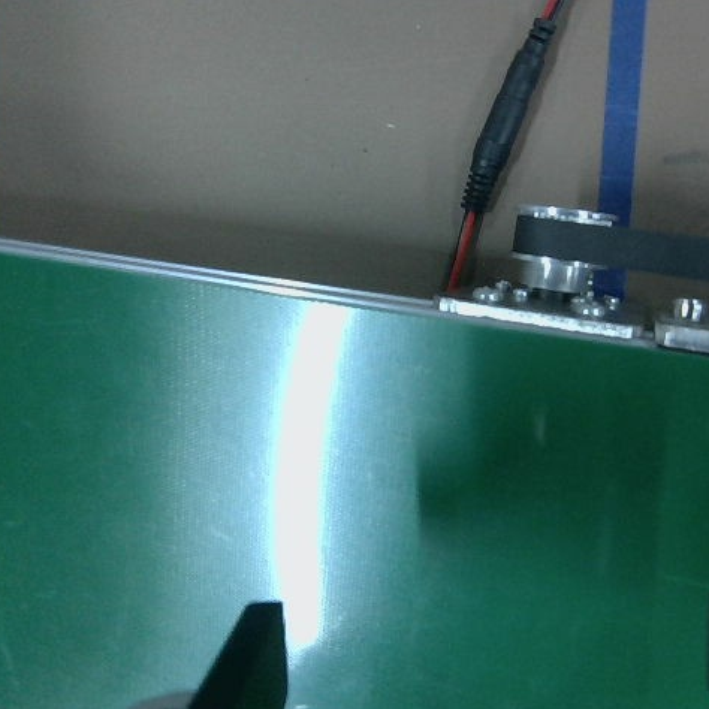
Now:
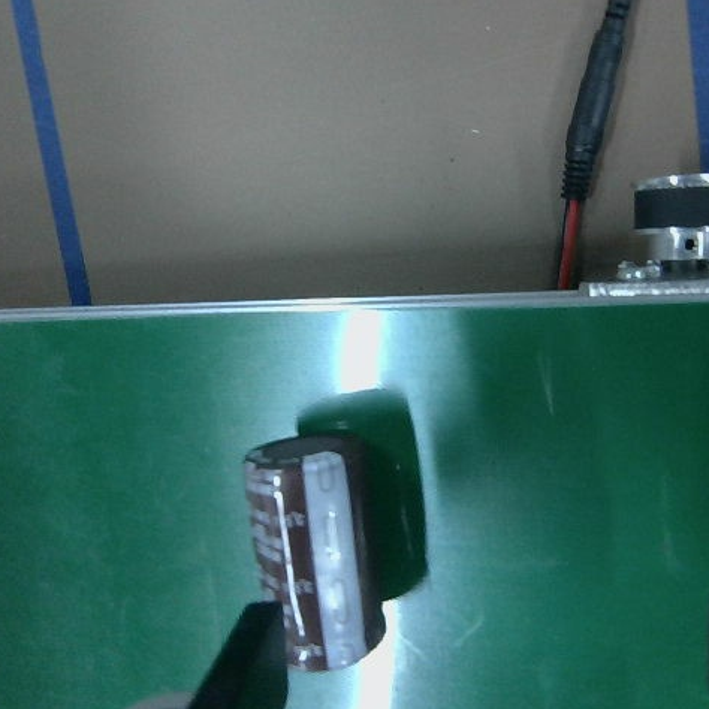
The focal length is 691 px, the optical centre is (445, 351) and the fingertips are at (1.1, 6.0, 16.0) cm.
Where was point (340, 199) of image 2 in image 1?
[252, 170]
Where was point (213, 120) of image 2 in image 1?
[141, 68]
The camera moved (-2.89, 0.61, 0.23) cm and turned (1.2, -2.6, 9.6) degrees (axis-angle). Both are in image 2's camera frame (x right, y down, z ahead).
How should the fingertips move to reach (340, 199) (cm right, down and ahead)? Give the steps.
In image 1: (252, 170)
Lens distortion: small
Corrected for the turn = (252, 170) rotated by (-1.2, 2.6, -9.6) degrees = (260, 219)
Shift in x = 260 − 340 = -80 px
Pixels from centre = 260 − 445 = -185 px
Depth = (focal length × move right − pixels from centre × move ahead) / shift = (691 × (-2.89) − (-185) × 0.23) / (-80) = (-1996.99 − (-42.55)) / (-80) = -1954.44 / (-80) = 24.4 cm
Right of the camera = (x − centre x) × depth / focal length = (340 − 445) × 24.4 / 691 = -3.7 cm
Down from the camera = (y − centre y) × depth / focal length = (199 − 351) × 24.4 / 691 = -5.4 cm
From the fingertips = (right, down, depth) − fingertips = (-3.7, -5.4, 24.4) − (1.1, 6.0, 16.0) = (-4.8, -11.4, 8.4) cm
Between the fingers? no
